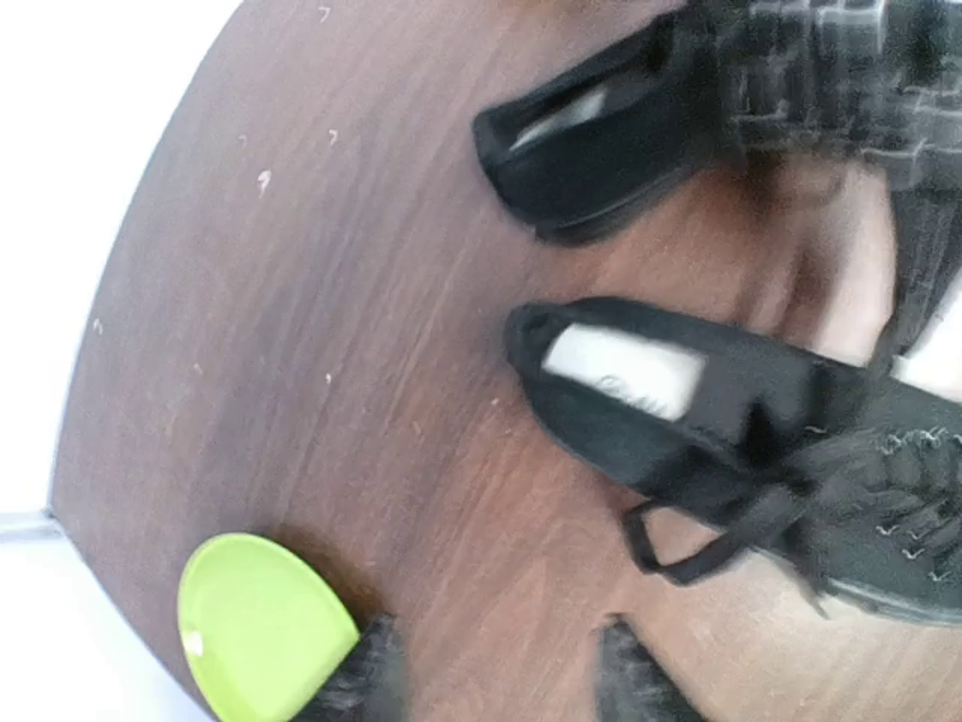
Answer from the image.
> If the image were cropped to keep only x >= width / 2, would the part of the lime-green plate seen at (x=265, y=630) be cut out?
Yes
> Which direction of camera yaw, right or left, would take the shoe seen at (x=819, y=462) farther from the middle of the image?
Left
